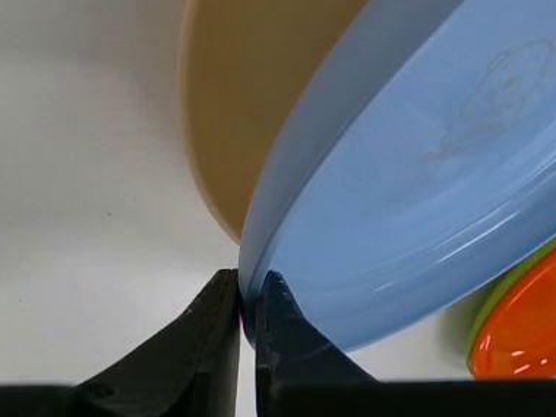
Prompt: what depth is the spot at pixel (x=51, y=6) at
(Unit: centimetres)
Response: around 15.3 cm

Prompt: Compute the depth of the spot at pixel (x=502, y=220) in camera coordinates. (Unit: centimetres)
Response: around 24.1 cm

Prompt: Is it the case that the spot at pixel (x=387, y=287) lies farther from the camera than the spot at pixel (x=59, y=116)? Reply YES or NO.
Response: YES

